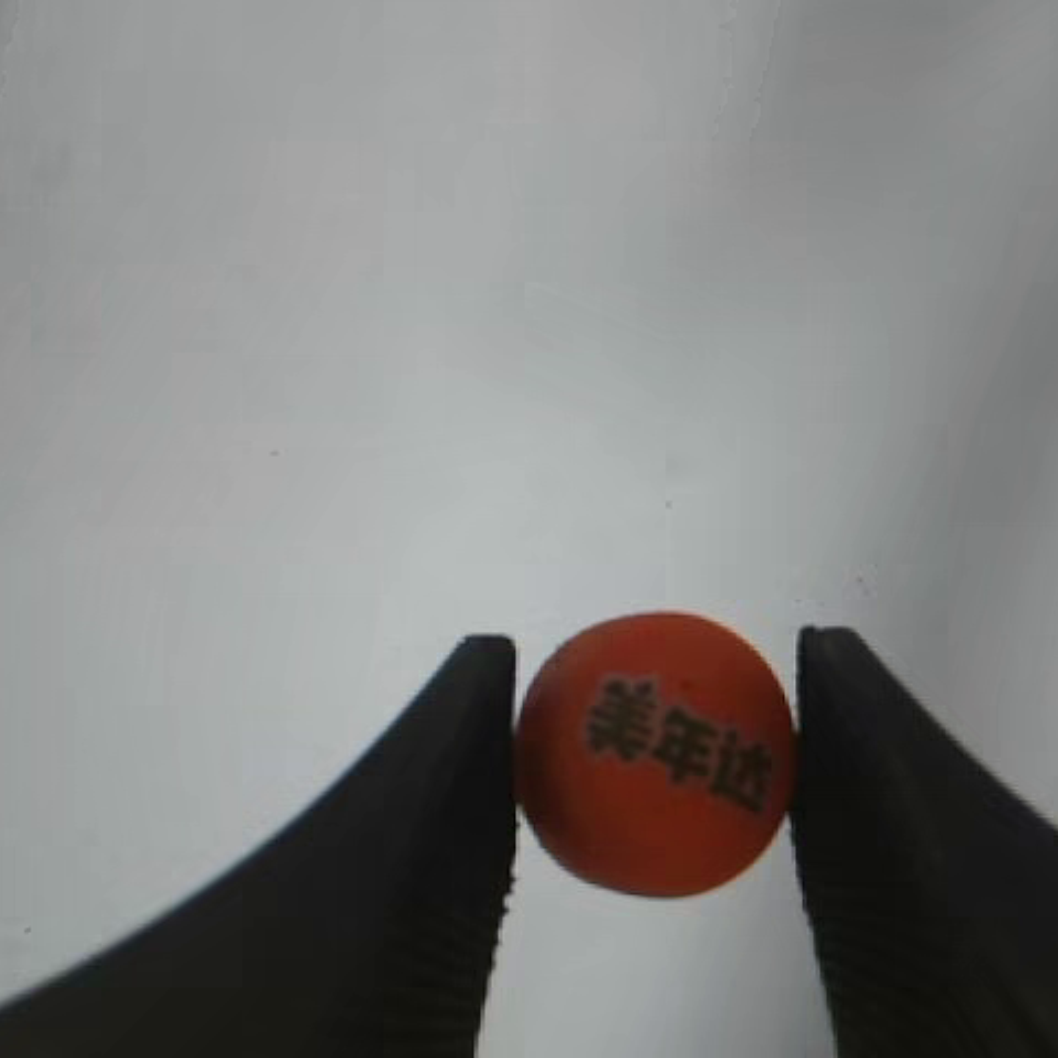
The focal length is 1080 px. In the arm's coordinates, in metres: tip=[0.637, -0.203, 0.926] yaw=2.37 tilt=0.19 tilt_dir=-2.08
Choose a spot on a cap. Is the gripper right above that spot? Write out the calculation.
Cap: at (655, 752)
Where the gripper would land: (662, 721)
Offset right in the image ≈ 0.000 m
Offset up in the image ≈ 0.004 m
Image right, in the arm's axes = (cos(yaw), sin(yaw)) = (cos(2.37), sin(2.37)) = (-0.717, 0.697)
Image up, in the arm's axes = (-sin(yaw), cos(yaw)) = (-0.697, -0.717)
Move = offset right × image right + offset up × image up = 0.000 × (-0.717, 0.697) + 0.004 × (-0.697, -0.717) = (-0.003, -0.003) m
Target = tip + move = (0.637, -0.203) + (-0.003, -0.003) = (0.634, -0.206) m
Distance to move = √((-0.003)² + (-0.003)²) = 0.004 m
Lined up (within 0.02 m)? 0.004 < 0.02, so yes
